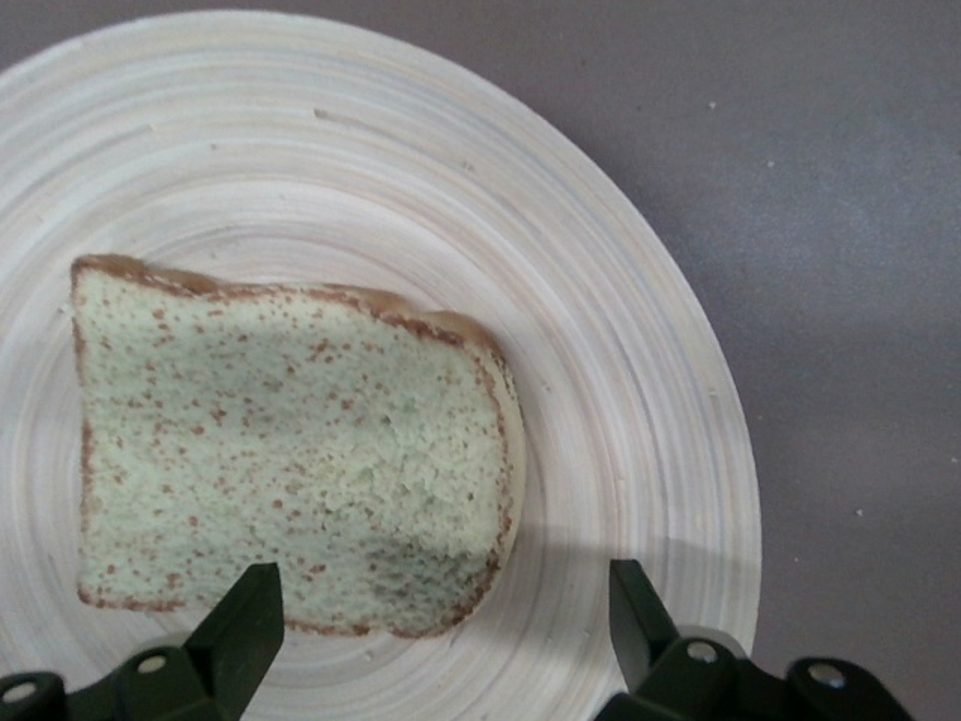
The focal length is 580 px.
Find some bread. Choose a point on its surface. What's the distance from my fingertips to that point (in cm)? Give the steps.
Where the fingertips would meet: pixel (446, 574), depth: about 16.4 cm
Bread: pixel (328, 431), depth: about 17.4 cm
Forward = object depth - fingertip depth = 17.4 - 16.4 = 1.0 cm
Right of the fingertips: about -3.6 cm
Down from the fingertips: about -3.9 cm
Total distance = sqrt(forward^2 + right^2 + down^2) = sqrt(1.0^2 + (-3.6)^2 + (-3.9)^2) = 5.4 cm
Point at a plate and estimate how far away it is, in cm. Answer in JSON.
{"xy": [237, 146], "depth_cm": 17.0}
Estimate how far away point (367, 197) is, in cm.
17.0
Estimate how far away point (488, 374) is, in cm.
16.3
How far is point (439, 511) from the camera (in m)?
0.17
